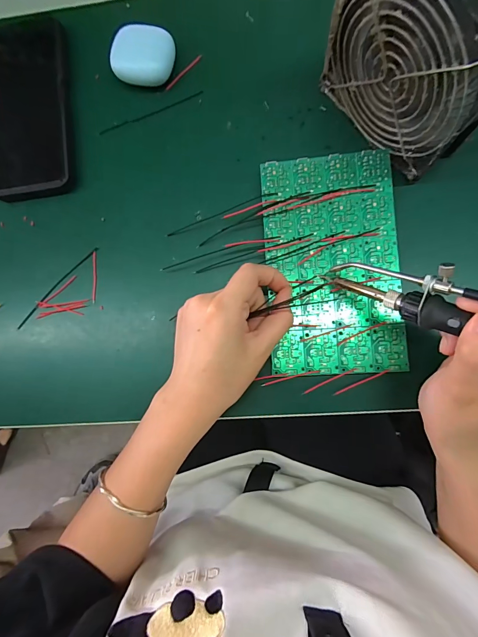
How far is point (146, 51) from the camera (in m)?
0.278
